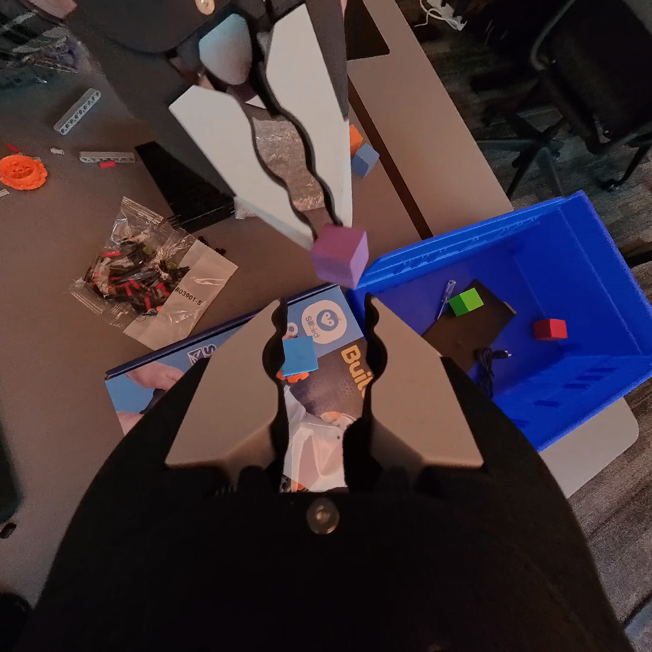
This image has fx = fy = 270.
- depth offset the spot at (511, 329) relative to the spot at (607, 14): -42.7 cm
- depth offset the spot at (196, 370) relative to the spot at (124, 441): 2.1 cm
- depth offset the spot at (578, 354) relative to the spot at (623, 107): -48.4 cm
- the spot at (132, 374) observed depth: 23.0 cm
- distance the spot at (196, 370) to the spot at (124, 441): 2.6 cm
